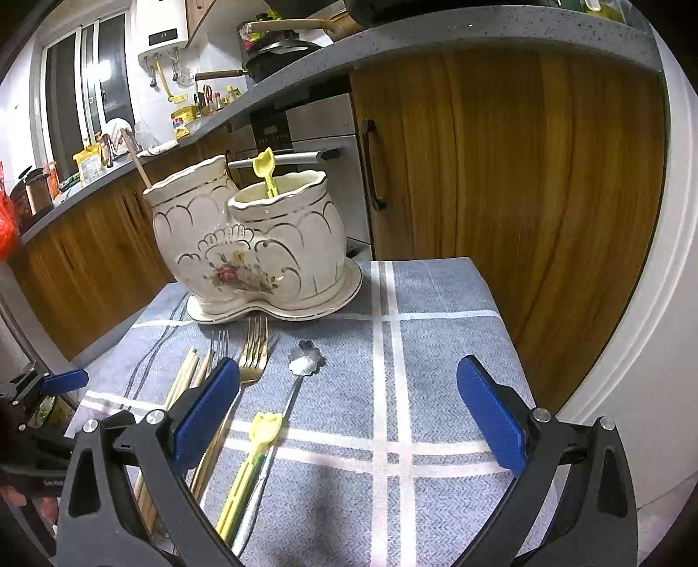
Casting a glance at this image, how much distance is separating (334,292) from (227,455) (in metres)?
0.16

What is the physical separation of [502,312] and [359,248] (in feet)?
1.02

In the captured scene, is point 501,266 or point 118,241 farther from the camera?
point 118,241

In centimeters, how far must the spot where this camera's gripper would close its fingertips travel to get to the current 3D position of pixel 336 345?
8.8

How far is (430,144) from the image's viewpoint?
311 millimetres

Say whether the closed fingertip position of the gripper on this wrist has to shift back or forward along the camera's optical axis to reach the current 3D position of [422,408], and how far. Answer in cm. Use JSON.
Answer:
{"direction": "forward", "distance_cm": 2.6}

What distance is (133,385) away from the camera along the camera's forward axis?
194 millimetres

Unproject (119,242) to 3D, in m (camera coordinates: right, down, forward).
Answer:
(-1.073, -0.207, 0.920)

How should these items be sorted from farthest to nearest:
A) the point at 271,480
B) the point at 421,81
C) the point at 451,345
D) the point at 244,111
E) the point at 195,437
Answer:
the point at 244,111 → the point at 421,81 → the point at 451,345 → the point at 271,480 → the point at 195,437

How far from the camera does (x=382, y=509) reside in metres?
0.11

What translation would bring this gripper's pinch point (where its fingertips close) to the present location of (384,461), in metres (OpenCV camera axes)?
(0.021, 0.066, 0.002)

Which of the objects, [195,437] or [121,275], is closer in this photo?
[195,437]

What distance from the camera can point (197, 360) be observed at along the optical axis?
0.720 feet

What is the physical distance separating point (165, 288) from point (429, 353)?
37.8cm

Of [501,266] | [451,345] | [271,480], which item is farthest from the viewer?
[501,266]

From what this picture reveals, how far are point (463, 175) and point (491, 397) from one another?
30.6 cm

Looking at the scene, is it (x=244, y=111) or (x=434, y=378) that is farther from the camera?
(x=244, y=111)

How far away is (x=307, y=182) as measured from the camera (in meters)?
0.22

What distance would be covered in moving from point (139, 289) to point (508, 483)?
1503 millimetres

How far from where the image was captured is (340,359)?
0.20m

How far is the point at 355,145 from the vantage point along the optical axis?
0.41 metres

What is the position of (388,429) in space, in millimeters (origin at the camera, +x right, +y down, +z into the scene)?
(27, 90, 150)

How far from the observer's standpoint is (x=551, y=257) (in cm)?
25.7

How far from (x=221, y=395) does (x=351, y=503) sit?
96mm

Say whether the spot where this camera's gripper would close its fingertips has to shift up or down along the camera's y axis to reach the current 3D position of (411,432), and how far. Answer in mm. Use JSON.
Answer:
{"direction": "down", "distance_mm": 53}

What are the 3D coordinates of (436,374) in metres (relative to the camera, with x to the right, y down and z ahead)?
(0.064, 0.062, 0.176)

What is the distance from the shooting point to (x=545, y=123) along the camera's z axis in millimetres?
184
